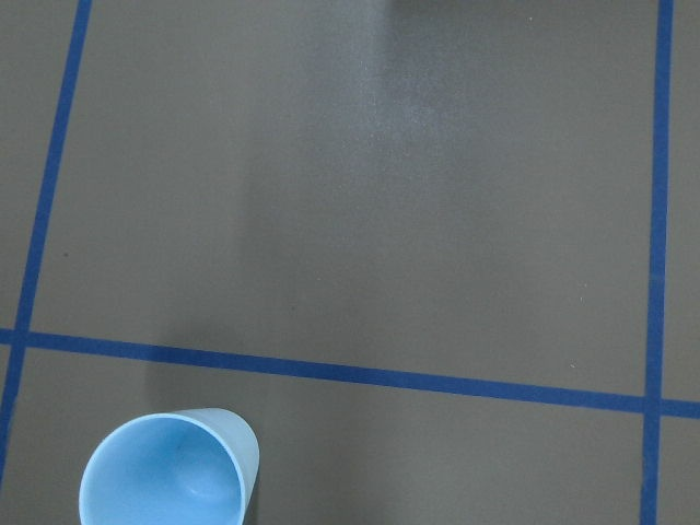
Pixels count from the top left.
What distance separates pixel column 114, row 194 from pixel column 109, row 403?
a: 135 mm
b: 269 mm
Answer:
a
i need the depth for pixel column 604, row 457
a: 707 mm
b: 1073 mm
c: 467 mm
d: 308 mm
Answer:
d
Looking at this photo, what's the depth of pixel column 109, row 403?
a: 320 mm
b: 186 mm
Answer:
a
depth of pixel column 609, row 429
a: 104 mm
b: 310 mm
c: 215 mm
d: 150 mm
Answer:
b
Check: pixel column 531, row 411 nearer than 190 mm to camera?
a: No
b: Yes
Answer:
a
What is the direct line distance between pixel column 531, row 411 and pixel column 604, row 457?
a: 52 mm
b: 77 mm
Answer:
a
